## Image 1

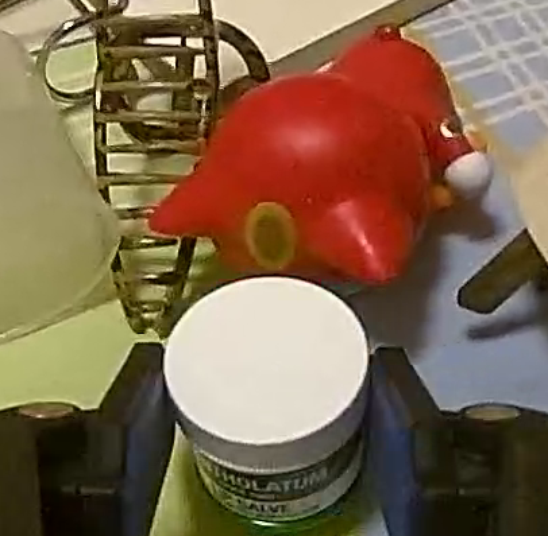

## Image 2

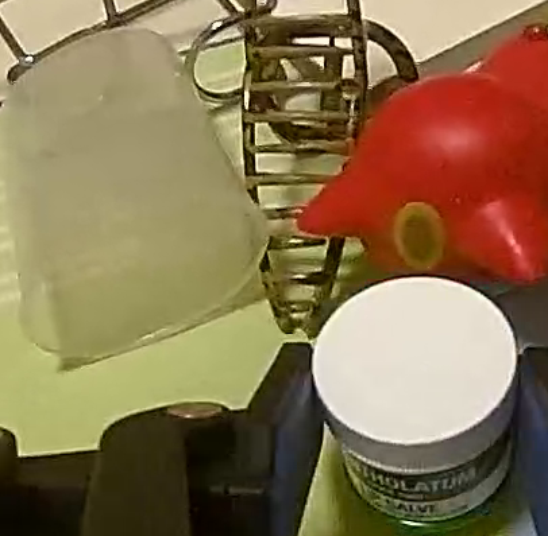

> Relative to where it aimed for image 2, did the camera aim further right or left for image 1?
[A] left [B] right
B
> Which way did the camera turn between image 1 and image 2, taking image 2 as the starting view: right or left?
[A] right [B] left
A
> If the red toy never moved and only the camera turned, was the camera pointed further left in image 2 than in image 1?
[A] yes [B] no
A
